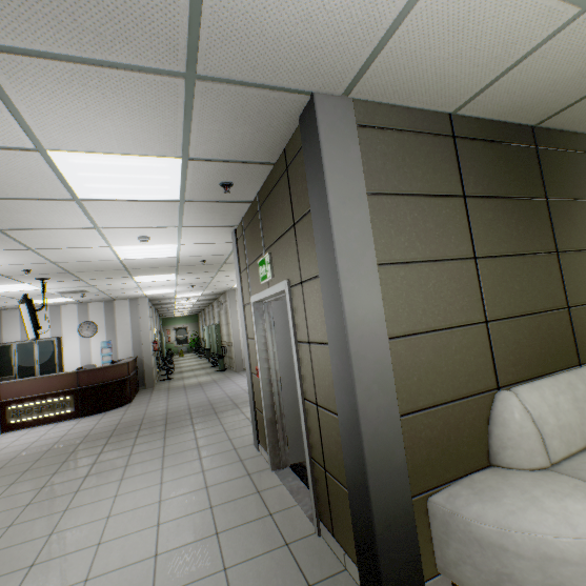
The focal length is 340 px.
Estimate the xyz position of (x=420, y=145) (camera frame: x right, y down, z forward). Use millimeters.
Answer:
(978, -1128, 2492)

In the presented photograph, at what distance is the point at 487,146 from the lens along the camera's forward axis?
274cm

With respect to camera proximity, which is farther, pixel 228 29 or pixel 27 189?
pixel 27 189

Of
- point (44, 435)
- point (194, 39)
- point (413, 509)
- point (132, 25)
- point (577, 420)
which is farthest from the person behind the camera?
point (44, 435)

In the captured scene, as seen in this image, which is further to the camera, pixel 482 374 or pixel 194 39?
pixel 482 374

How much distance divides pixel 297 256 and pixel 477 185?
1.58 metres

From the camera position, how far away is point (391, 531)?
2031 mm

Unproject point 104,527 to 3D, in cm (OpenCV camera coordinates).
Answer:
(-187, 234, 354)

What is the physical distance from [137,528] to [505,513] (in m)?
3.29

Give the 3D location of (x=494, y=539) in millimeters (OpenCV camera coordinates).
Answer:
(1088, 1317, 1786)

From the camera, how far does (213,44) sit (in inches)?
69.0

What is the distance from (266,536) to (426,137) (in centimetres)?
356

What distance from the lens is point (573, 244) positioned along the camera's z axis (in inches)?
117

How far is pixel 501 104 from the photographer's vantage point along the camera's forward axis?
2.55 m

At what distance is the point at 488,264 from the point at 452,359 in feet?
2.76

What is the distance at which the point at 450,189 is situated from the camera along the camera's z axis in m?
2.54

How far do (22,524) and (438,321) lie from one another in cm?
480

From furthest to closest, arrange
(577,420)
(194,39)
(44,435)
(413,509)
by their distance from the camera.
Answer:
(44,435) > (577,420) > (413,509) > (194,39)

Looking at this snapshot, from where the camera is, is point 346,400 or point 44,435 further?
point 44,435

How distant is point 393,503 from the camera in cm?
206

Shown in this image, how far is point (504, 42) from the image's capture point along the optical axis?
1906 millimetres

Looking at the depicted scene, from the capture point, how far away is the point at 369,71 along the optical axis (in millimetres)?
2046

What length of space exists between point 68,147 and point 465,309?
320 centimetres
